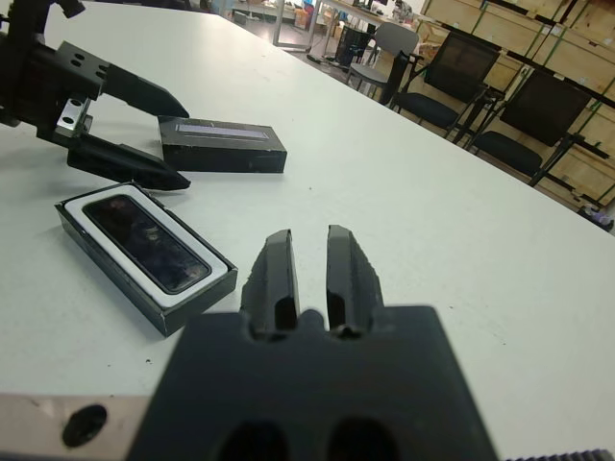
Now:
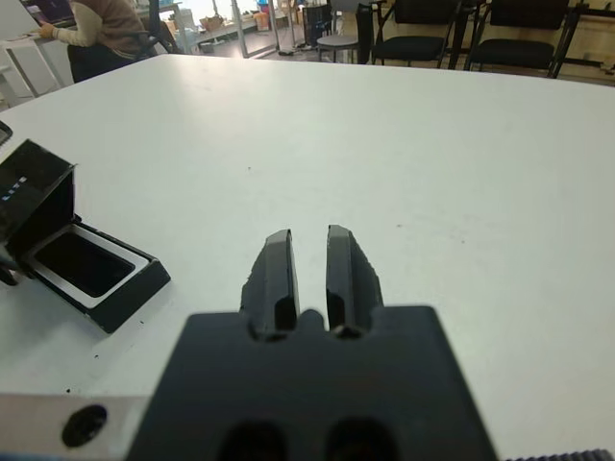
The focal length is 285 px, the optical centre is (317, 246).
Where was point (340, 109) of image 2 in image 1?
[396, 158]
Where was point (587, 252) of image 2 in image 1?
[596, 385]
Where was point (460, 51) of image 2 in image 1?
[467, 131]
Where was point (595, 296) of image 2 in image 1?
[600, 428]
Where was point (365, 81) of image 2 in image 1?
[416, 139]
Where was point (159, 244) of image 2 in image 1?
[219, 241]
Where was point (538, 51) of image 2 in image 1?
[529, 158]
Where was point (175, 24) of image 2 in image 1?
out of view
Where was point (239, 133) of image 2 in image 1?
[301, 143]
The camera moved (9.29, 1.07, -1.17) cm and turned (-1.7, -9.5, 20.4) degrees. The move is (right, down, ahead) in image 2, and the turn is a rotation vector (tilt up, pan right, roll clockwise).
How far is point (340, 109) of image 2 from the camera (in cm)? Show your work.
Match in image 1: (396, 158)
Lens distortion: small
Without the rotation = (396, 158) rotated by (1.7, 9.5, -20.4) degrees = (409, 112)
Shift in x = 409 − 340 = 69 px
Pixels from centre = 409 − 317 = 92 px
Depth = (focal length × move right − pixels from centre × move ahead) / shift = (285 × 9.29 − 92 × (-1.17)) / 69 = (2647.65 − (-107.64)) / 69 = 2755.29 / 69 = 39.9 cm
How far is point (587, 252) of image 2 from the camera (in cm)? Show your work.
Match in image 1: (596, 385)
Lens distortion: too large to triangulate
Depth by eye ≈ 18.8 cm
